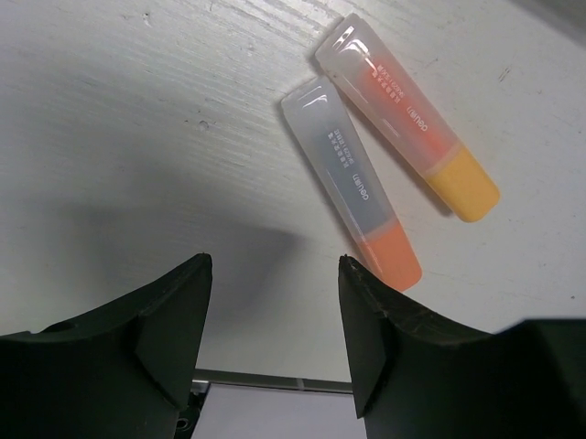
camera to the surface at [345, 227] distance pls
(1) 31.5 cm
(2) 53.3 cm
(3) 18.6 cm
3
Looking at this photo, what's the depth of the surface at [149, 223]?
(1) 16.2 cm
(2) 33.3 cm
1
Which of the surface at [450, 223] and the surface at [368, 216] is at the front, depth-wise?
(1) the surface at [368, 216]
(2) the surface at [450, 223]
1
Depth of the surface at [203, 47] from the viewer?
(1) 13.6 cm
(2) 7.1 cm
1
